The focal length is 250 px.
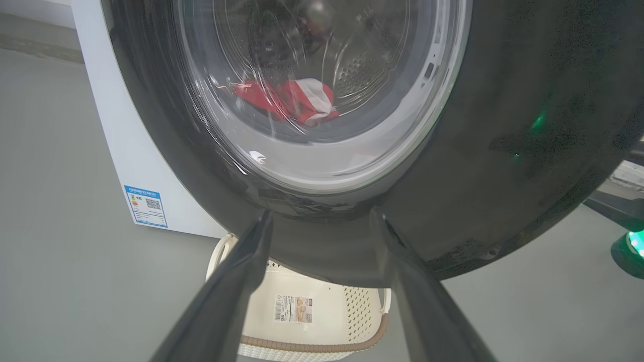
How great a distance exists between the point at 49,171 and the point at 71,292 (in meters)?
0.39

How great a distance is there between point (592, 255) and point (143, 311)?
160.8 cm

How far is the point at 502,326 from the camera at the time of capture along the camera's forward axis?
2.052 feet

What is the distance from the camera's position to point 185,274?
1.682 ft

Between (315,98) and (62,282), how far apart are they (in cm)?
58.1

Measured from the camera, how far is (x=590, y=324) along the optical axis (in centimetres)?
70.8

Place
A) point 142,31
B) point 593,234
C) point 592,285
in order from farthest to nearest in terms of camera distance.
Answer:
point 593,234 → point 592,285 → point 142,31

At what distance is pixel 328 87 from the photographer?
1.407 feet

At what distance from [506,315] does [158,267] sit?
34.46 inches

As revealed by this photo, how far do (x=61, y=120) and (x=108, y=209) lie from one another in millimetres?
467

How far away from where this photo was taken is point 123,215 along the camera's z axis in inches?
22.47

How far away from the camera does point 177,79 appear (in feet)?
1.04

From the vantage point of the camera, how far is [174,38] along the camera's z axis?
0.30 meters

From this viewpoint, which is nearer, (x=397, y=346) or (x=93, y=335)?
(x=93, y=335)

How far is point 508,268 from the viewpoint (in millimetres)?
800

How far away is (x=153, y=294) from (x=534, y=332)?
92.7 centimetres

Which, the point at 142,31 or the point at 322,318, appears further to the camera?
the point at 322,318

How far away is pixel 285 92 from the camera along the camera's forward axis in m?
0.42

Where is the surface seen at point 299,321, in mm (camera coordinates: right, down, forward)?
(-47, 258, 503)

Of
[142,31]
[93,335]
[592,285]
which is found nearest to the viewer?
[142,31]

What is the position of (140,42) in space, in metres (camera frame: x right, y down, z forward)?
(-0.219, -0.185, 0.285)

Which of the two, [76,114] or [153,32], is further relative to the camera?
[76,114]

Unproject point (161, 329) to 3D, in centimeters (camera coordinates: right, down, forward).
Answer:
(-28.6, 23.9, 42.8)
